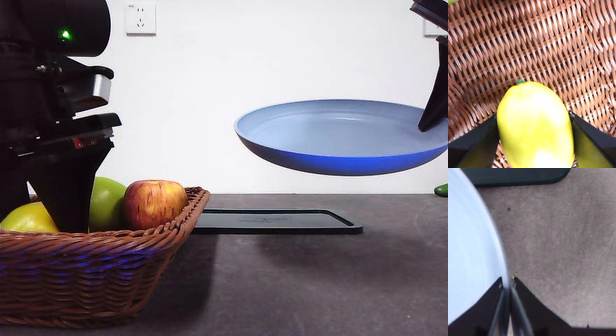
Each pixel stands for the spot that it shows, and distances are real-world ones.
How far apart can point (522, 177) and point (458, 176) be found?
17.6cm

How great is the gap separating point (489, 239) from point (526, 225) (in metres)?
0.154

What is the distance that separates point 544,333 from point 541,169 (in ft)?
0.851

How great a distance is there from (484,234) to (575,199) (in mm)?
167

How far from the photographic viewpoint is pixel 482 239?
14.2 centimetres

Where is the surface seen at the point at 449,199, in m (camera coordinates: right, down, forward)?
(-0.054, -0.034, 0.144)

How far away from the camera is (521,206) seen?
0.969 feet

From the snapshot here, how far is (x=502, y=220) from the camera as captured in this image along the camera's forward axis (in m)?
0.300

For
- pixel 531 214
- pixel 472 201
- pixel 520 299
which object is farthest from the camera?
pixel 531 214

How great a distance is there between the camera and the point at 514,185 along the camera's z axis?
0.301 m

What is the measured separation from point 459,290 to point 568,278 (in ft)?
0.453

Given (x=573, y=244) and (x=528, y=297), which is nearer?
(x=528, y=297)

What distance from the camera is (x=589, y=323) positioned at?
25.0cm

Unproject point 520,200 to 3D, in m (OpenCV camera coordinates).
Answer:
(-0.014, -0.068, 0.297)

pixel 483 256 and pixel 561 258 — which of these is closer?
pixel 483 256

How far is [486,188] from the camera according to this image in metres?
0.315

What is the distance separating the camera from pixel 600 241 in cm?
26.1

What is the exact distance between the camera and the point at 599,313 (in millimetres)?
249

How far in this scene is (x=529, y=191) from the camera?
29.6 cm

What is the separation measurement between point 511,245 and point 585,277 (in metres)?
0.096

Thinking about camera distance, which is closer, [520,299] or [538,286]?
[520,299]

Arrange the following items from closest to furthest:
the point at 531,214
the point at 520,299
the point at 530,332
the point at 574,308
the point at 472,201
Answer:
the point at 530,332, the point at 520,299, the point at 472,201, the point at 574,308, the point at 531,214

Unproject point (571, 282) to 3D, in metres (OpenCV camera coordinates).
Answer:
(0.044, 0.033, 0.262)
